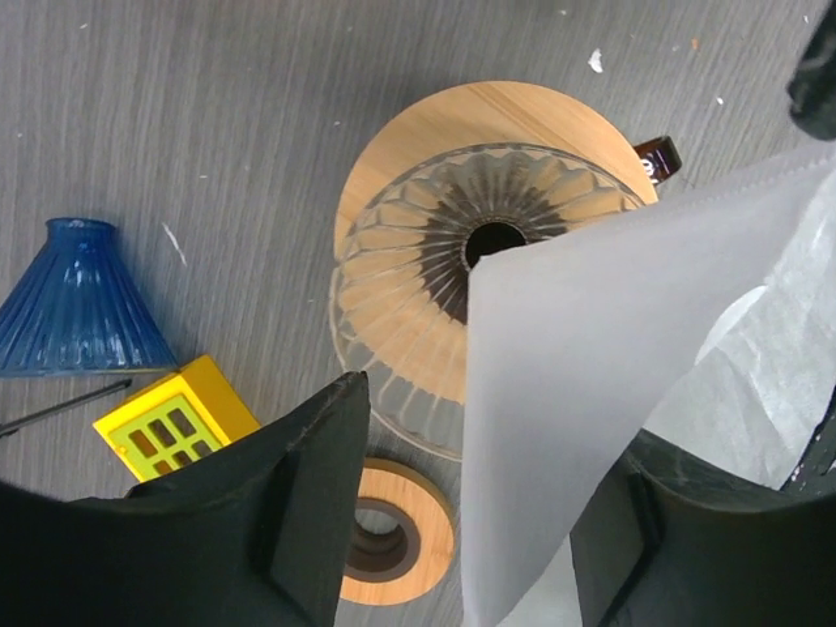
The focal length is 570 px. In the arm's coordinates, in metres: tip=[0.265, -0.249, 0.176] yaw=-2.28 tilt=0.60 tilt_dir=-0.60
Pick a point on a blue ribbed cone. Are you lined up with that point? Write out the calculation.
Blue ribbed cone: pixel (71, 327)
Spot straight below the gripper: (475, 316)
Offset right in the image: about -0.200 m
Offset up in the image: about -0.022 m
Image right, in the arm's axes = (cos(yaw), sin(yaw)) = (cos(-2.28), sin(-2.28)) = (-0.651, -0.759)
Image up, in the arm's axes = (-sin(yaw), cos(yaw)) = (0.759, -0.651)
Move = offset right * image right + offset up * image up = -0.200 * (-0.651, -0.759) + (-0.022) * (0.759, -0.651) = (0.114, 0.166) m
Target = tip + move = (0.265, -0.249) + (0.114, 0.166) = (0.379, -0.083) m
Distance to move = sqrt(0.114^2 + 0.166^2) = 0.201 m
Lined up (within 0.02 m)? 0.201 >= 0.02, so no
